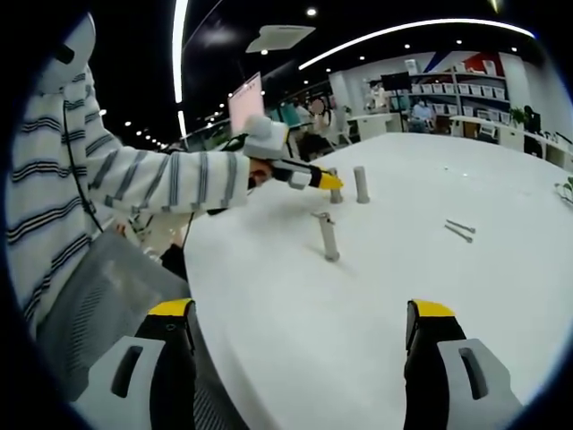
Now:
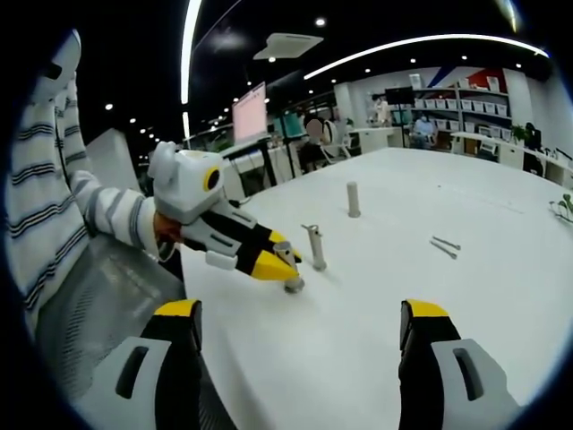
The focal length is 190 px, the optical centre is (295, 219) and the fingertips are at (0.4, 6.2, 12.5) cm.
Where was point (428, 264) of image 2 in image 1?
[443, 249]
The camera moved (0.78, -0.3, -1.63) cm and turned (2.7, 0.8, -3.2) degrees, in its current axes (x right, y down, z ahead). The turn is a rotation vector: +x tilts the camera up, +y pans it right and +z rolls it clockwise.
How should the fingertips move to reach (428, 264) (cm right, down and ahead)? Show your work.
Same point in image 1: (443, 249)
Lens distortion: too large to triangulate
Depth by eye ~ 20.0 cm
Right of the camera ~ 17.3 cm
Down from the camera ~ 5.9 cm
From the fingertips = (right, down, depth) - fingertips = (17.3, 5.9, 20.0) - (0.4, 6.2, 12.5) = (16.9, -0.3, 7.5) cm
Is that point where the fingertips would close? no
